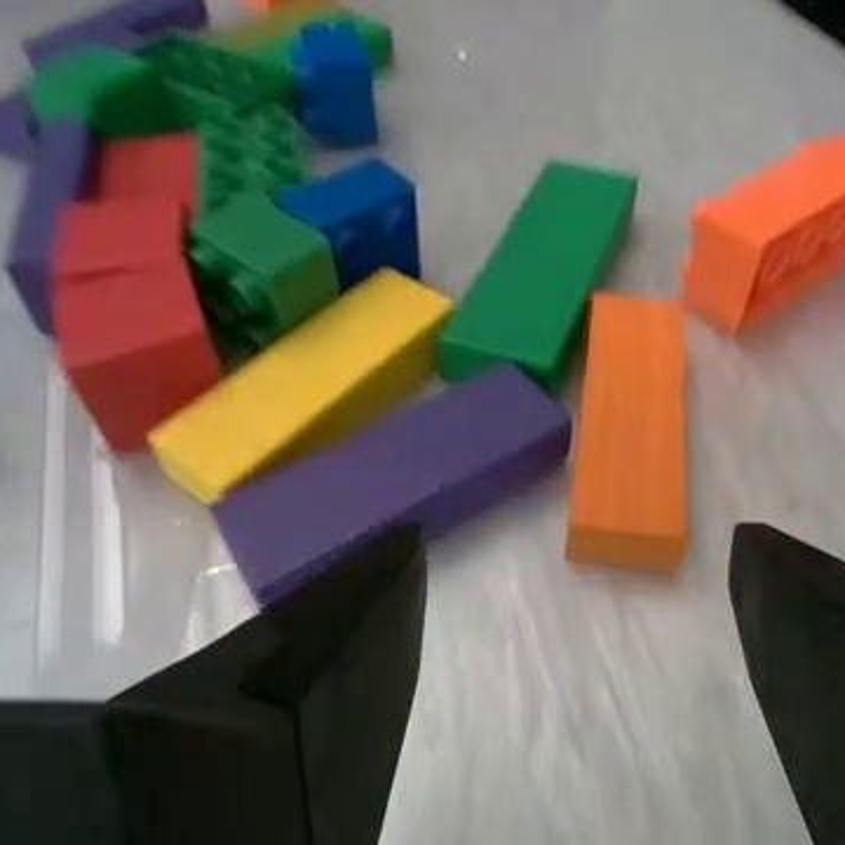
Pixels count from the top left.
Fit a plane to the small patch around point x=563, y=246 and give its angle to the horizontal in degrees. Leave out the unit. 2
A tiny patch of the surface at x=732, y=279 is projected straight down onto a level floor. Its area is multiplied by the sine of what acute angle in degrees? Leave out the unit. 1
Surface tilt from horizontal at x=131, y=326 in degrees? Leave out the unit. 0
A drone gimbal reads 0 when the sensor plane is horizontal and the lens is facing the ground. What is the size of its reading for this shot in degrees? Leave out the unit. 41
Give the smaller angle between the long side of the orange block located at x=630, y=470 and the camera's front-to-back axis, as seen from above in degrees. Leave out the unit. 15
